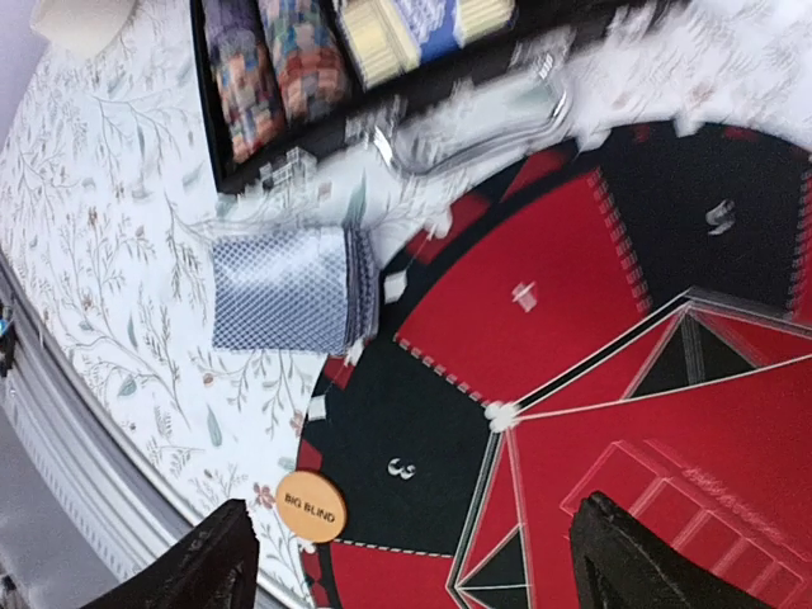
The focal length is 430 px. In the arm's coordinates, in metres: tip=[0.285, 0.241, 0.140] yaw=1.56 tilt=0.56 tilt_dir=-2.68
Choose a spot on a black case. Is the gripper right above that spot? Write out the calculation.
Black case: at (486, 57)
Where the gripper would land: (481, 415)
Error right in the picture ≈ 0.015 m
Error up in the picture ≈ 0.178 m
Picture right, in the arm's axes = (cos(yaw), sin(yaw)) = (cos(1.56), sin(1.56)) = (0.011, 1.000)
Picture up, in the arm's axes = (-sin(yaw), cos(yaw)) = (-1.000, 0.011)
Move = error right · picture right + error up · picture up = 0.015 · (0.011, 1.000) + 0.178 · (-1.000, 0.011) = (-0.178, 0.017) m
New position = tip + move = (0.285, 0.241) + (-0.178, 0.017) = (0.107, 0.258) m
Length of the move = √((-0.178)² + 0.017²) = 0.179 m
Lined up (within 0.02 m)? 0.179 ≥ 0.02, so no
